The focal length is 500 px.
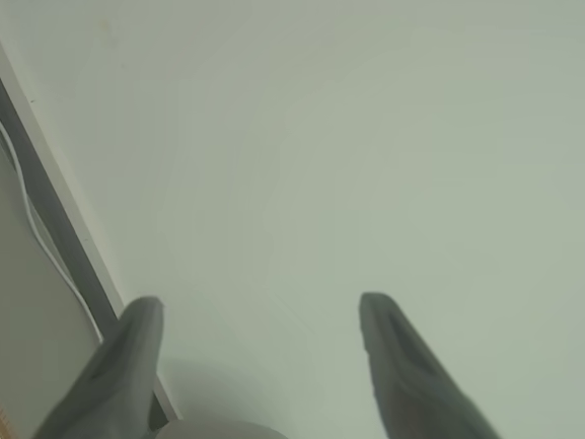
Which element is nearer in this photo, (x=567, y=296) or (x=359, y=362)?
(x=567, y=296)

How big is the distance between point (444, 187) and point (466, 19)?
7.90 inches

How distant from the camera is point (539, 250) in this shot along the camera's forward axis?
0.693m

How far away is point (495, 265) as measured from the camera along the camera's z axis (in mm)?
710

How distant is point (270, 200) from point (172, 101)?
7.24 inches

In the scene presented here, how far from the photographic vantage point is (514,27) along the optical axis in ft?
1.900

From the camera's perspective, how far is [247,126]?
0.662 metres

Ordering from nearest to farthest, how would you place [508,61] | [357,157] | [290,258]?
[508,61]
[357,157]
[290,258]

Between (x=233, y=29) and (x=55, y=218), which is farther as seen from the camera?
(x=55, y=218)

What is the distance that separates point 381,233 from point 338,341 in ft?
0.684

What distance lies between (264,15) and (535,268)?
0.496 m

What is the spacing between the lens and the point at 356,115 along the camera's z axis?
639 millimetres

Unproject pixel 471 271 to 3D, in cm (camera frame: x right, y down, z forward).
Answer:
(25.9, 7.5, 71.8)

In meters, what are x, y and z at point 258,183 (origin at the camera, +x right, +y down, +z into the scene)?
(-0.047, -0.050, 0.696)

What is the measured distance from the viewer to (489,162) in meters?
0.648

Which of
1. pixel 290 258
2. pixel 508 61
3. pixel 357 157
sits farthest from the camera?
pixel 290 258

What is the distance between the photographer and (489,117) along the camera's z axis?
624 mm

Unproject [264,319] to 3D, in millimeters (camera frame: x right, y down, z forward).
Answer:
(-45, 165, 803)

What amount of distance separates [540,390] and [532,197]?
0.349m

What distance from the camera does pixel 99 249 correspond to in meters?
0.780

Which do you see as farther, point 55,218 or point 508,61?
point 55,218

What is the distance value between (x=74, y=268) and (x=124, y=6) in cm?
40.7

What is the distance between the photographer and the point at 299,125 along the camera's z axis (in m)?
0.652
